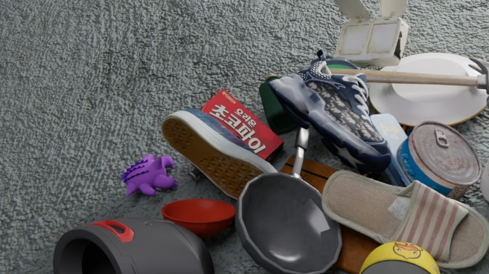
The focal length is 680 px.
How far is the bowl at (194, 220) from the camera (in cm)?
112.9
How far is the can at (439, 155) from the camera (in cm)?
109.2
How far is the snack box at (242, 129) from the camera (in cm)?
122.4
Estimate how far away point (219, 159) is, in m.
1.124
